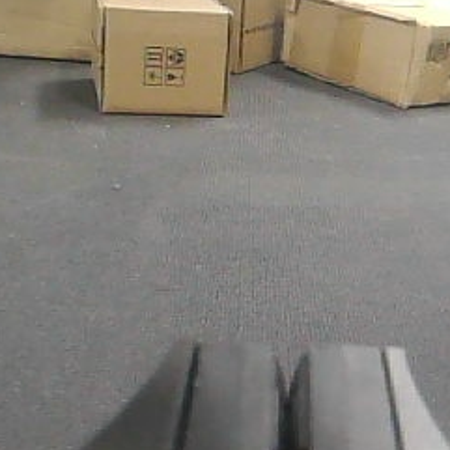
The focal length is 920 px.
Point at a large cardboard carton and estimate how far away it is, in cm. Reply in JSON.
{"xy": [163, 42], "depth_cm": 79.7}
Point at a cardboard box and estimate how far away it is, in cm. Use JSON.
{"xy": [407, 51], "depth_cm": 91.5}
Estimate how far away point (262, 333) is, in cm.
45.4
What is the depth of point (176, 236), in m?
0.56
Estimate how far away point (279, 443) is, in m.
0.10
